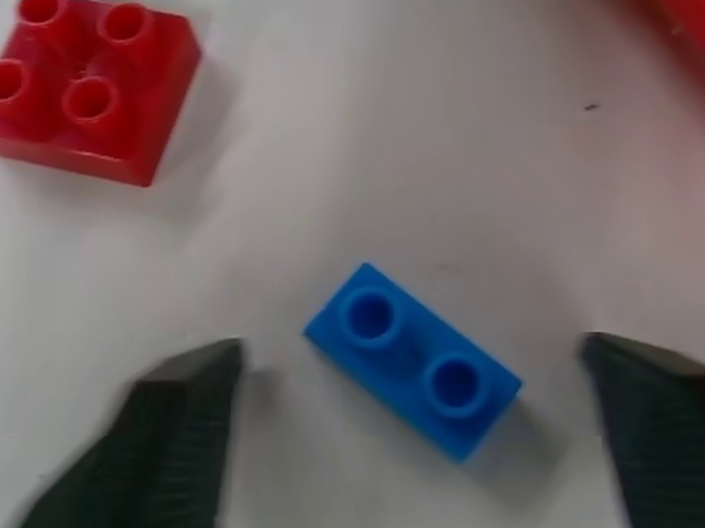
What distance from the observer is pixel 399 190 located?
0.390 ft

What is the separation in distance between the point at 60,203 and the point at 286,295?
0.047 metres

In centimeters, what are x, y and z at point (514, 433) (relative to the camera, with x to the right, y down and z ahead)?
(2.7, 2.8, 10.3)

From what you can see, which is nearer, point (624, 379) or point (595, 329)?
point (624, 379)

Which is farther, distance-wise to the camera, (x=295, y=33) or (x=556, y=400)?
(x=295, y=33)

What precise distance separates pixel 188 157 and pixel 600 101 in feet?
0.261

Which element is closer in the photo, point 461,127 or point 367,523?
point 367,523

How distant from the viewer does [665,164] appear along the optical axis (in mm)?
117

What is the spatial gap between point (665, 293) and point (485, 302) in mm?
31

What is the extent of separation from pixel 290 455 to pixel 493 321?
4.1 cm

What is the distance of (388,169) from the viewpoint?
4.74 inches

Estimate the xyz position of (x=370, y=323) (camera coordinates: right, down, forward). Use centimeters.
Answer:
(0.3, 1.0, 10.3)

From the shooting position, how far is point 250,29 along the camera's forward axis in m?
0.133

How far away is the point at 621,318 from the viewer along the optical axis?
0.108m

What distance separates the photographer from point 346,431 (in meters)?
0.105

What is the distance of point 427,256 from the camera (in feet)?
0.375

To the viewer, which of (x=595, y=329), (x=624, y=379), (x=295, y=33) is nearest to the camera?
(x=624, y=379)

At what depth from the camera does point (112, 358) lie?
11.2cm

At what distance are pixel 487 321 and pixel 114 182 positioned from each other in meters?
0.074

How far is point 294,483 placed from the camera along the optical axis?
103mm

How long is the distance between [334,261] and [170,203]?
3.3cm

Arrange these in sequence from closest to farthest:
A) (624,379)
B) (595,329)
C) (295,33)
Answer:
1. (624,379)
2. (595,329)
3. (295,33)

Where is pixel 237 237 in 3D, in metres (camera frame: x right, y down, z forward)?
(-0.021, -0.005, 0.119)
